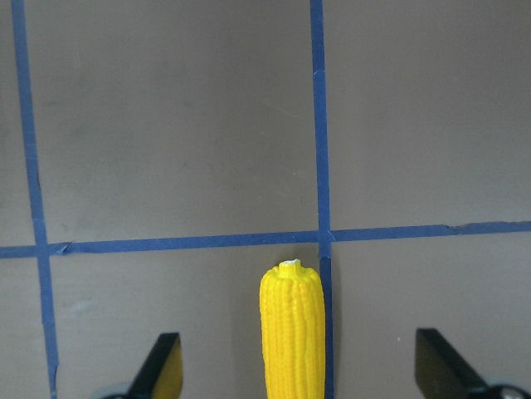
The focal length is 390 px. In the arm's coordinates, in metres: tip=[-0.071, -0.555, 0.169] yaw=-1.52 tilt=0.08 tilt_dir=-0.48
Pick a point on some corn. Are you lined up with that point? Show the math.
Corn: at (292, 303)
Going straight down, the gripper lands at: (277, 267)
Gap right in the picture ≈ 0.009 m
Gap up in the picture ≈ -0.022 m
Picture right, in the arm's axes = (cos(yaw), sin(yaw)) = (cos(-1.52), sin(-1.52)) = (0.051, -0.999)
Picture up, in the arm's axes = (-sin(yaw), cos(yaw)) = (0.999, 0.051)
Move = gap right · picture right + gap up · picture up = 0.009 · (0.051, -0.999) + (-0.022) · (0.999, 0.051) = (-0.022, -0.010) m
New position = tip + move = (-0.071, -0.555) + (-0.022, -0.010) = (-0.093, -0.565) m
Length of the move = √((-0.022)² + (-0.010)²) = 0.024 m
Lined up (within 0.02 m)? 0.024 ≥ 0.02, so no
